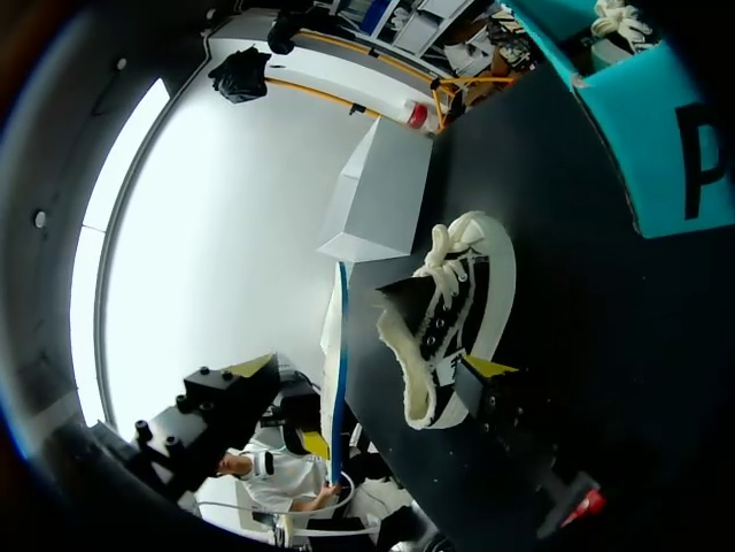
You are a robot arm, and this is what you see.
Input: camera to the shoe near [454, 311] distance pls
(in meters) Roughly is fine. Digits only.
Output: 0.22
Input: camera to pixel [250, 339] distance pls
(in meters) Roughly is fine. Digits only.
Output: 1.33
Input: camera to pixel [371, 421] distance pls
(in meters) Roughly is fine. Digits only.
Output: 0.42
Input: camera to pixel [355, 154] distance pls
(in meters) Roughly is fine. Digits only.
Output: 0.64
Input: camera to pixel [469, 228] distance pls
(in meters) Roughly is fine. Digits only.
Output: 0.24
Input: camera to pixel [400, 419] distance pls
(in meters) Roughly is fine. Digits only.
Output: 0.34
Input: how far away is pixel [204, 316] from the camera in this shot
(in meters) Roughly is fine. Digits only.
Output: 1.23
